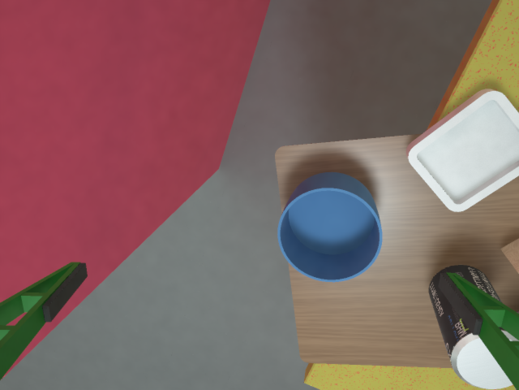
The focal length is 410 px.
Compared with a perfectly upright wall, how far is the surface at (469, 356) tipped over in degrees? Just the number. 90
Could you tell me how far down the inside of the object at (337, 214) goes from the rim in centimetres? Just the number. 5.4
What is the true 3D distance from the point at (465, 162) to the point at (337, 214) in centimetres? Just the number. 14.2
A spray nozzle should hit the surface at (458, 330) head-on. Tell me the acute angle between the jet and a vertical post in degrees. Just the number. 90
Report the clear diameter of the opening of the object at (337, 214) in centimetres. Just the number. 10.0
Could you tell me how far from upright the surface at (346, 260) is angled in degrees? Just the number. 2
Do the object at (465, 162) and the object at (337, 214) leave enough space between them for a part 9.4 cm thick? no
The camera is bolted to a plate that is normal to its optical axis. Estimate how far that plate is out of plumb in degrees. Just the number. 67
